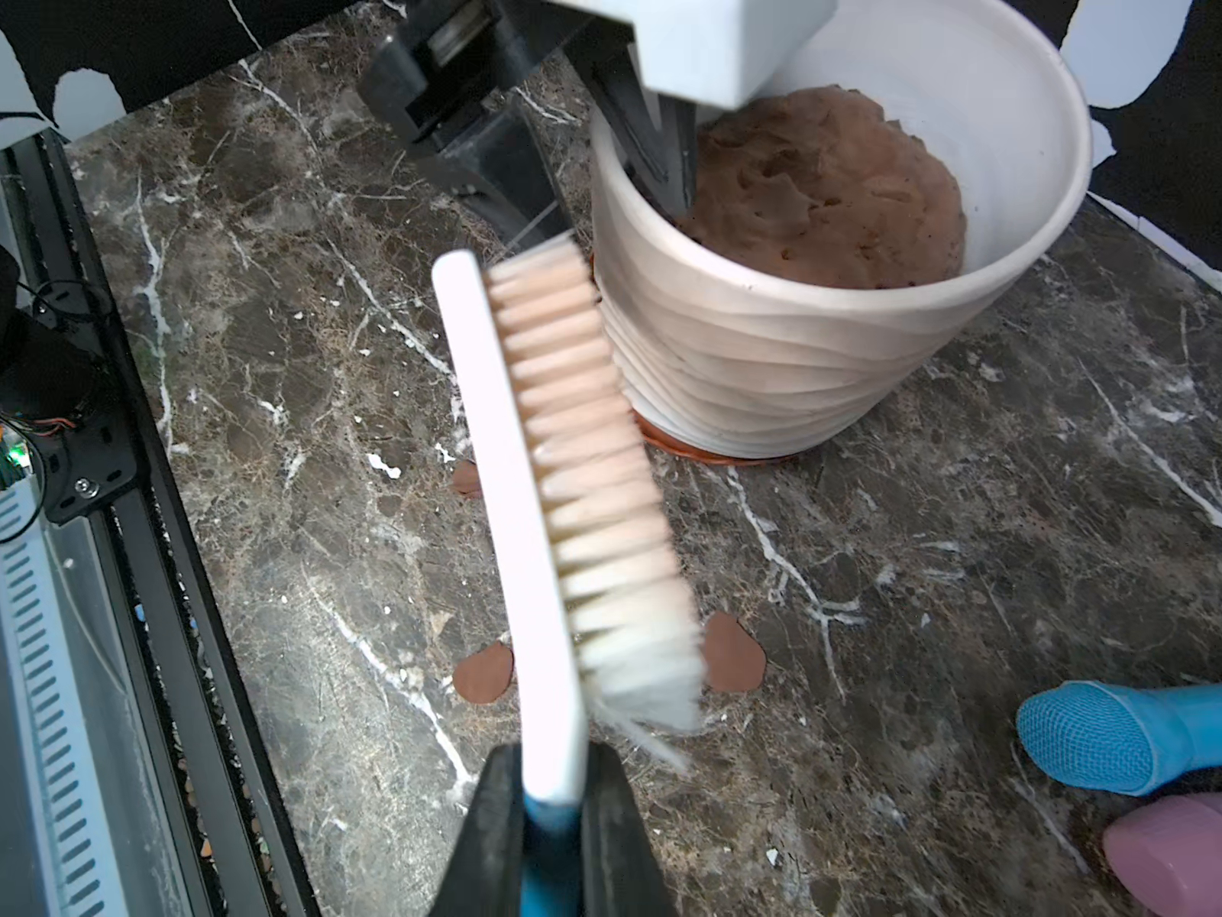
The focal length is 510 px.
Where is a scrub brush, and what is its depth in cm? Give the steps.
Position in the image: (601, 603)
Endpoints: (492, 536), (661, 506)
Size in pixels = sqrt((661 - 492)^2 + (536 - 506)^2) = 172 px
Real size ≈ 3.1 cm
Distance from the camera = focal length * real size / size in pixels = 510 * 3.1 / 172 = 9.2 cm
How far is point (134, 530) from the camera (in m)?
0.370
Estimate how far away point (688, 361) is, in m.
0.245
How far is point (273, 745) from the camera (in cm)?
31.7
